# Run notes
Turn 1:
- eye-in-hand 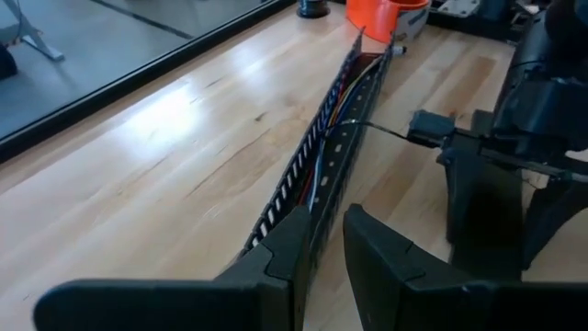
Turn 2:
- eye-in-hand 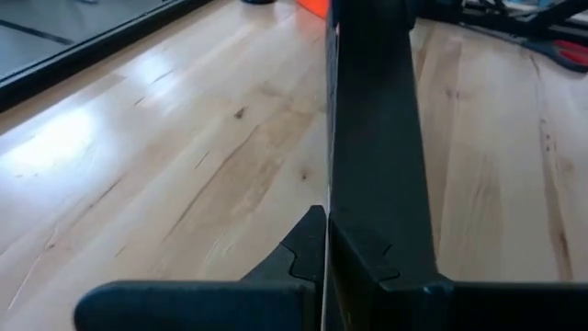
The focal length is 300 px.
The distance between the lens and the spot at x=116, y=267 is 0.187 m.
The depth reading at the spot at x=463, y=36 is 0.459 m.
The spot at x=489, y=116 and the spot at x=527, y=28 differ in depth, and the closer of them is the spot at x=489, y=116.
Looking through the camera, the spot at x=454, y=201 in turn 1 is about 0.249 m away.
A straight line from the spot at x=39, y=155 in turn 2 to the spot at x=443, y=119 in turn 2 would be 0.377 m long.
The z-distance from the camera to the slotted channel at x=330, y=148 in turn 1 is 0.317 m.
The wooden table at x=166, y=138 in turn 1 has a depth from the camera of 0.371 m.
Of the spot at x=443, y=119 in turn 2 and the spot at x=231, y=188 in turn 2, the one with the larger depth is the spot at x=443, y=119 in turn 2.
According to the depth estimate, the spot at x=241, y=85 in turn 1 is 0.435 m from the camera.
